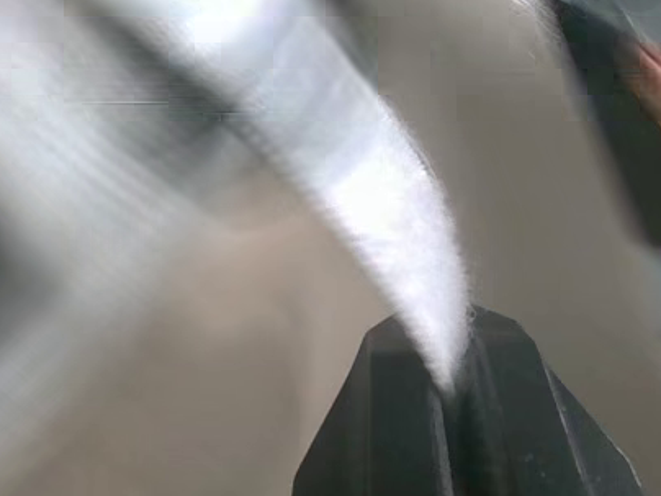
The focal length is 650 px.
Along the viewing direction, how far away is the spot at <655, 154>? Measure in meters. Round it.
0.88 m.
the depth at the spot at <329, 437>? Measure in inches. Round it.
3 in.
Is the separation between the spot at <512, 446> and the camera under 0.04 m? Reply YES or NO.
NO.
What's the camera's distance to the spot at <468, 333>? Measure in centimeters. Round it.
7 cm.
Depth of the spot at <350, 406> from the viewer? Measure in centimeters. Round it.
7 cm.
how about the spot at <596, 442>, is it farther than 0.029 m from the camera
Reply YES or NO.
YES.
